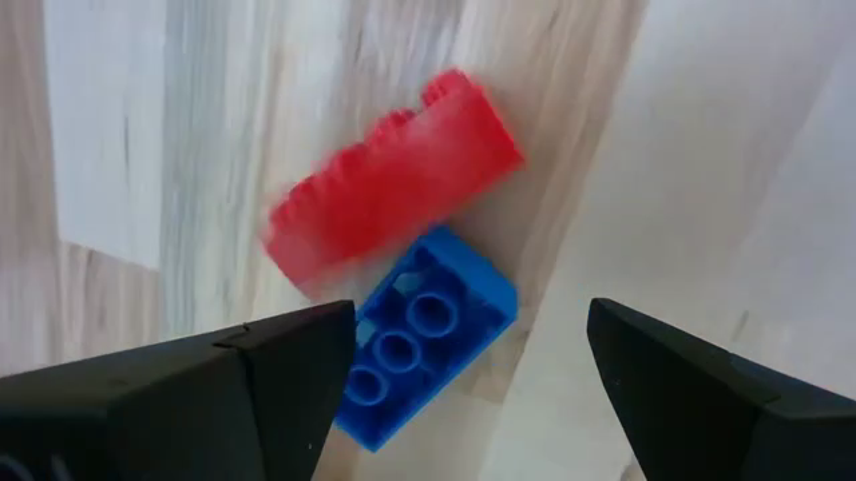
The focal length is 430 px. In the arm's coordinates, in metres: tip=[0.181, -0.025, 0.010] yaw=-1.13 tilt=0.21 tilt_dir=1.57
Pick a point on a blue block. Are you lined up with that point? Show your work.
Blue block: pixel (421, 336)
Spot straight below the gripper: (475, 307)
Gap right in the picture ≈ -0.014 m
Gap up in the picture ≈ -0.009 m
Picture right, in the arm's axes = (cos(yaw), sin(yaw)) = (cos(-1.13), sin(-1.13)) = (0.427, -0.904)
Picture up, in the arm's axes = (-sin(yaw), cos(yaw)) = (0.904, 0.427)
Move = gap right × picture right + gap up × picture up = -0.014 × (0.427, -0.904) + (-0.009) × (0.904, 0.427) = (-0.014, 0.009) m
Target = tip + move = (0.181, -0.025) + (-0.014, 0.009) = (0.167, -0.016) m
Distance to move = √((-0.014)² + 0.009²) = 0.017 m
Lined up (within 0.02 m)? 0.017 < 0.02, so yes
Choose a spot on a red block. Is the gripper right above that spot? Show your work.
Red block: pixel (395, 181)
Spot straight below the gripper: (475, 307)
Gap right in the picture ≈ -0.020 m
Gap up in the picture ≈ 0.035 m
Picture right, in the arm's axes = (cos(yaw), sin(yaw)) = (cos(-1.13), sin(-1.13)) = (0.427, -0.904)
Picture up, in the arm's axes = (-sin(yaw), cos(yaw)) = (0.904, 0.427)
Move = gap right × picture right + gap up × picture up = -0.020 × (0.427, -0.904) + 0.035 × (0.904, 0.427) = (0.023, 0.033) m
Target = tip + move = (0.181, -0.025) + (0.023, 0.033) = (0.204, 0.008) m
Distance to move = √(0.023² + 0.033²) = 0.040 m
Lined up (within 0.02 m)? 0.040 ≥ 0.02, so no
